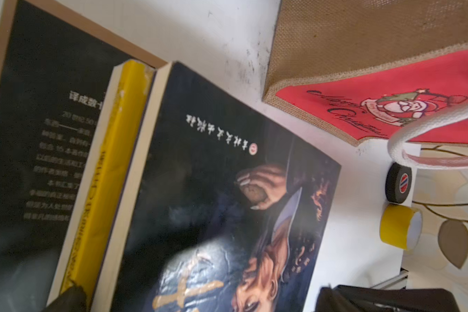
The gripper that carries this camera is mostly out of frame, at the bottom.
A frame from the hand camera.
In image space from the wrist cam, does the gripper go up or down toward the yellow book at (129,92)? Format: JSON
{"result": "up"}
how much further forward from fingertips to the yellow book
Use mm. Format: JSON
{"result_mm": 39}
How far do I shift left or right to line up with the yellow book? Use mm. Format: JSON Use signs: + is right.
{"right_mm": -31}
